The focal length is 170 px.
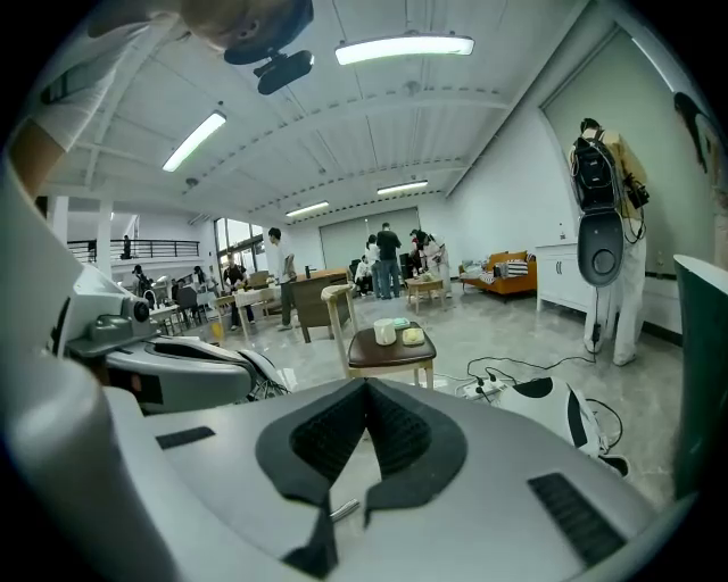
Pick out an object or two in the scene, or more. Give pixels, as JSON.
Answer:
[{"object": "low white cabinet", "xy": [561, 273]}, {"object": "long strip light", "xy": [403, 49]}]

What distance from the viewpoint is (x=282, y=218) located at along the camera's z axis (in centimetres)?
461.7

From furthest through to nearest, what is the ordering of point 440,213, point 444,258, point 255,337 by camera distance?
point 440,213
point 444,258
point 255,337

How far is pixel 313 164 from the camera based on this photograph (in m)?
2.73

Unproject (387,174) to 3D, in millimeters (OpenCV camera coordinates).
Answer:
(470, -2643, 3422)

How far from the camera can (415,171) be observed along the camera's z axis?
3279 millimetres

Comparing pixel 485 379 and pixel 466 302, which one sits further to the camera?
pixel 466 302

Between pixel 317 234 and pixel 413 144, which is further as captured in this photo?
pixel 317 234

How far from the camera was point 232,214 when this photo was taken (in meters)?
3.33

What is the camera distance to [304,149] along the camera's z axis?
88.76 inches

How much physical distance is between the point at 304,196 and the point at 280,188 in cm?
66.9

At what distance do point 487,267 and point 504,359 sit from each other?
2.78 m

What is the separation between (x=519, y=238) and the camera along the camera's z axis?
7.214 ft

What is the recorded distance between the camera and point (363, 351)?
0.68 metres

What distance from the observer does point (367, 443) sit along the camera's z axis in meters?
0.62

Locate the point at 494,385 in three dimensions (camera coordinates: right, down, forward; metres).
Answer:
(0.698, 0.516, 0.743)

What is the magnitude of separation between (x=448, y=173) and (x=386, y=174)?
166.9 centimetres

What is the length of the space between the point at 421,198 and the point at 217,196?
511.4 cm
